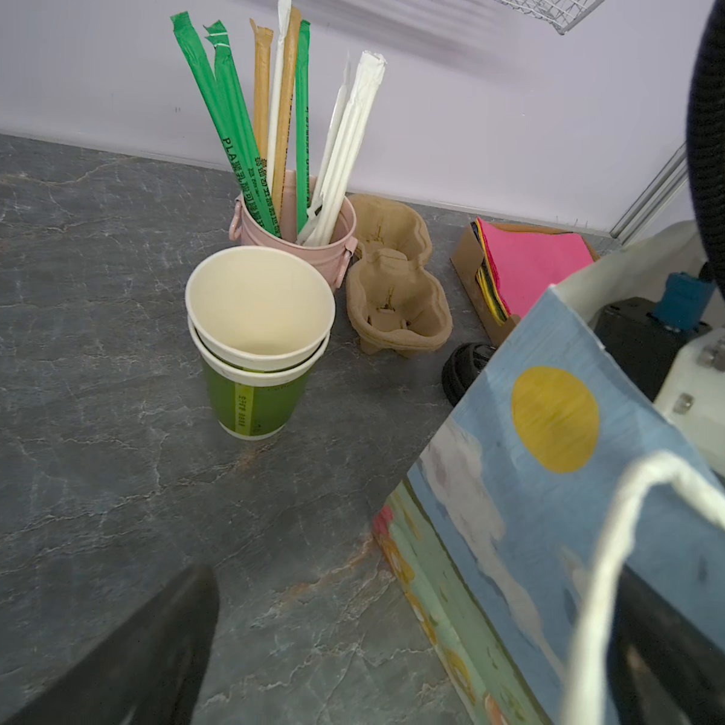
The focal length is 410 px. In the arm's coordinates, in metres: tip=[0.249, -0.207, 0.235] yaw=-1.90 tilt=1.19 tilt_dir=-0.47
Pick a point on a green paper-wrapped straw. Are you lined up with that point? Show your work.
Green paper-wrapped straw: pixel (302, 41)
Spot straight below the gripper: (271, 678)
Offset right in the picture ≈ -0.069 m (as if seen from straight overhead; perspective puts the point's pixel right of the landing spot)
Offset up in the picture ≈ 0.364 m
Picture right, in the arm's axes = (cos(yaw), sin(yaw)) = (cos(-1.90), sin(-1.90)) = (-0.323, -0.946)
Picture up, in the arm's axes = (-sin(yaw), cos(yaw)) = (0.946, -0.323)
Move = offset right · picture right + offset up · picture up = -0.069 · (-0.323, -0.946) + 0.364 · (0.946, -0.323) = (0.367, -0.052) m
New position = tip + move = (0.249, -0.207) + (0.367, -0.052) = (0.616, -0.259) m
Length of the move = √(0.367² + (-0.052)²) = 0.371 m
Lined up (within 0.02 m)? 0.371 ≥ 0.02, so no
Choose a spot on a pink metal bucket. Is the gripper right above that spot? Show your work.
Pink metal bucket: pixel (327, 258)
Spot straight below the gripper: (271, 678)
Offset right in the picture ≈ -0.016 m (as if seen from straight overhead; perspective puts the point's pixel right of the landing spot)
Offset up in the picture ≈ 0.251 m
Picture right, in the arm's axes = (cos(yaw), sin(yaw)) = (cos(-1.90), sin(-1.90)) = (-0.323, -0.946)
Picture up, in the arm's axes = (-sin(yaw), cos(yaw)) = (0.946, -0.323)
Move = offset right · picture right + offset up · picture up = -0.016 · (-0.323, -0.946) + 0.251 · (0.946, -0.323) = (0.243, -0.066) m
New position = tip + move = (0.249, -0.207) + (0.243, -0.066) = (0.492, -0.273) m
Length of the move = √(0.243² + (-0.066)²) = 0.252 m
Lined up (within 0.02 m)? 0.252 ≥ 0.02, so no
